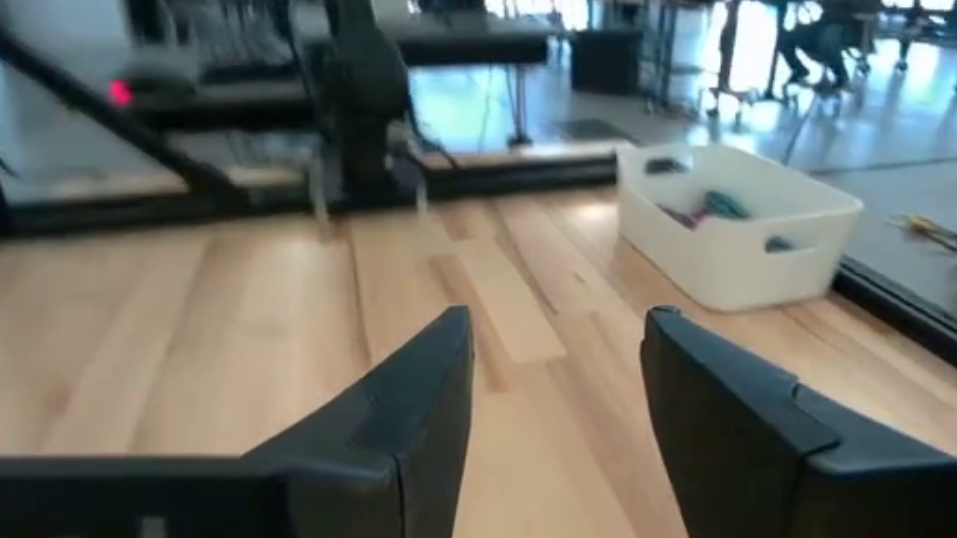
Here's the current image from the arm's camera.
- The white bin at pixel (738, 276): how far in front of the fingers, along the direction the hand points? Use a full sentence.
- Ignoring sideways offset, the white bin at pixel (738, 276) is ahead of the fingertips along the gripper's axis by 32.4 cm.
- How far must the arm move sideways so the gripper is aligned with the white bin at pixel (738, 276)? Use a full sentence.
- The sideways correction needed to align the end effector with the white bin at pixel (738, 276) is 16.6 cm to the right.
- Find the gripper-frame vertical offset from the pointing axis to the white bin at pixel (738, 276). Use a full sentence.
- The up/down move of the end effector in its own frame that lines it up with the white bin at pixel (738, 276) is 14.5 cm down.
